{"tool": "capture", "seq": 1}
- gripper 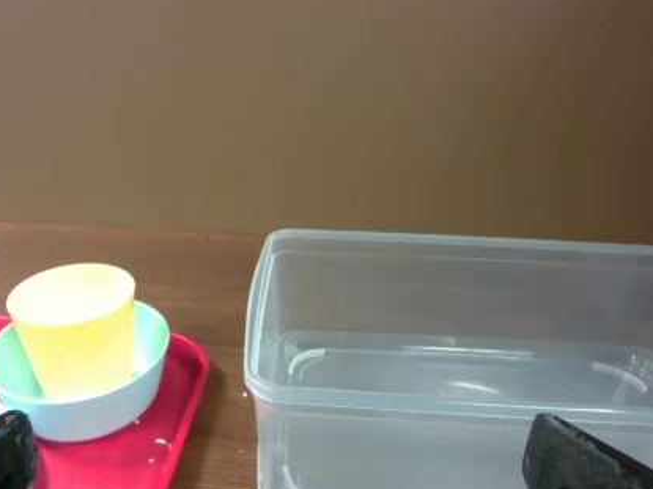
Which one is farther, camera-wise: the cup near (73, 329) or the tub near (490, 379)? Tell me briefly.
The tub, it's more distant.
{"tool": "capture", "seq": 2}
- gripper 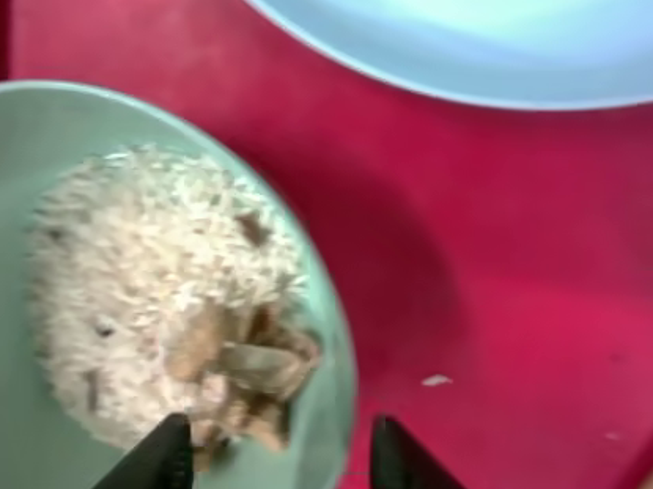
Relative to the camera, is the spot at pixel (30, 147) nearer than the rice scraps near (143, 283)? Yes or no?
yes
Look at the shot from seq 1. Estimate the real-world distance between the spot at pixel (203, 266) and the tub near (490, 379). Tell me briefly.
Close to 297 mm.
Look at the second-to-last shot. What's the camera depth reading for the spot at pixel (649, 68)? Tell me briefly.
I'd say 545 mm.
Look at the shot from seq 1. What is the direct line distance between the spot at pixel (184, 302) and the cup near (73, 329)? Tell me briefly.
It comes to 189 mm.
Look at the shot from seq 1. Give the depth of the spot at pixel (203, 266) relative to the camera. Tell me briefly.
Around 531 mm.
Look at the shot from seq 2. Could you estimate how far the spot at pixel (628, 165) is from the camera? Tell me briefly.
123 mm, roughly.
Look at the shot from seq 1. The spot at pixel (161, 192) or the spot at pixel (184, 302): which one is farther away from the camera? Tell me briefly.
The spot at pixel (161, 192) lies farther out.
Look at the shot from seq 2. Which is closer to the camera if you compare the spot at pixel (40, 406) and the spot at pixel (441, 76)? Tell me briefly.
The spot at pixel (441, 76) is in front.
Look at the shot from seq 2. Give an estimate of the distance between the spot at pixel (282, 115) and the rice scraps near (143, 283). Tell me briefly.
Looks like 58 mm.
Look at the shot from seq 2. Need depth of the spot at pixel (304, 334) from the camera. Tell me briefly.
129 mm.
